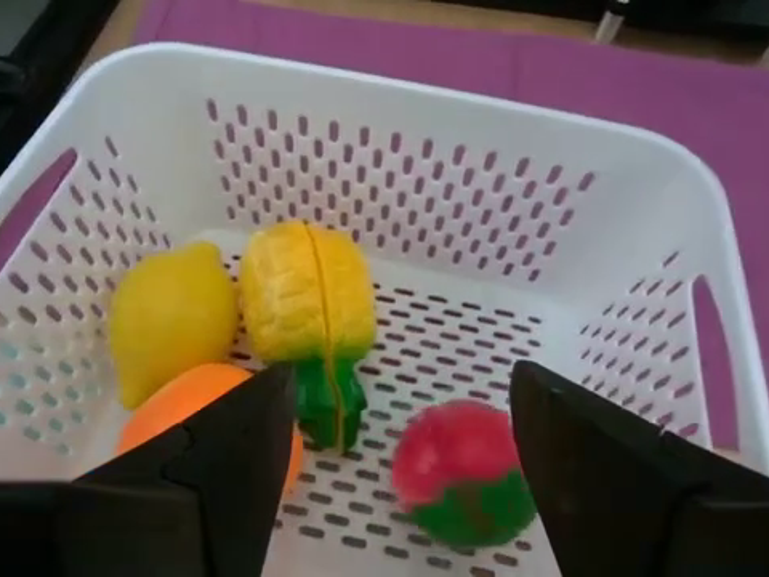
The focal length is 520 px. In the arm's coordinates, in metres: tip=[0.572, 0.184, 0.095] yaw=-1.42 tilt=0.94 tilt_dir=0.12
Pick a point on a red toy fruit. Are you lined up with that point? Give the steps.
Red toy fruit: at (458, 481)
Where the gripper would land if it went straight down: (385, 467)
Gap right in the image: about 0.019 m
Gap up in the image: about -0.008 m
Image right, in the arm's axes = (cos(yaw), sin(yaw)) = (cos(-1.42), sin(-1.42)) = (0.150, -0.989)
Image up, in the arm's axes = (-sin(yaw), cos(yaw)) = (0.989, 0.150)
Move = gap right * image right + gap up * image up = 0.019 * (0.150, -0.989) + (-0.008) * (0.989, 0.150) = (-0.005, -0.020) m
Target = tip + move = (0.572, 0.184) + (-0.005, -0.020) = (0.567, 0.164) m
Length of the move = sqrt((-0.005)^2 + (-0.020)^2) = 0.021 m
Lined up (within 0.02 m)? 0.021 >= 0.02, so no
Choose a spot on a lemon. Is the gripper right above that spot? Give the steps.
Lemon: at (173, 298)
Where the gripper would land if it went straight down: (385, 467)
Gap right in the image: about -0.067 m
Gap up in the image: about 0.046 m
Image right, in the arm's axes = (cos(yaw), sin(yaw)) = (cos(-1.42), sin(-1.42)) = (0.150, -0.989)
Image up, in the arm's axes = (-sin(yaw), cos(yaw)) = (0.989, 0.150)
Move = gap right * image right + gap up * image up = -0.067 * (0.150, -0.989) + 0.046 * (0.989, 0.150) = (0.035, 0.073) m
Target = tip + move = (0.572, 0.184) + (0.035, 0.073) = (0.607, 0.257) m
Length of the move = sqrt(0.035^2 + 0.073^2) = 0.081 m
Lined up (within 0.02 m)? 0.081 >= 0.02, so no
